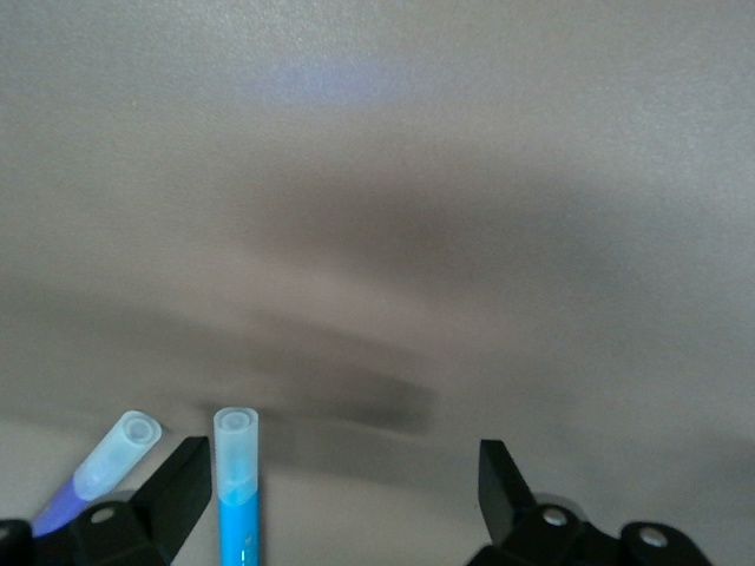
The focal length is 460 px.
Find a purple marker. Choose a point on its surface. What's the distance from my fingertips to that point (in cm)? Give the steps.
Where the fingertips would meet: at (350, 451), depth ≈ 16.4 cm
Purple marker: at (112, 453), depth ≈ 16.5 cm
Ahead = object depth - fingertip depth = 16.5 - 16.4 = 0.1 cm
Right of the fingertips ≈ -8.7 cm
Down from the fingertips ≈ 0.2 cm
Distance = √(ahead² + right² + down²) = √(0.1² + (-8.7)² + 0.2²) = 8.7 cm
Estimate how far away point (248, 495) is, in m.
0.173
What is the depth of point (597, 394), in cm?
16.7
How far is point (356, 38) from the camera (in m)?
0.124
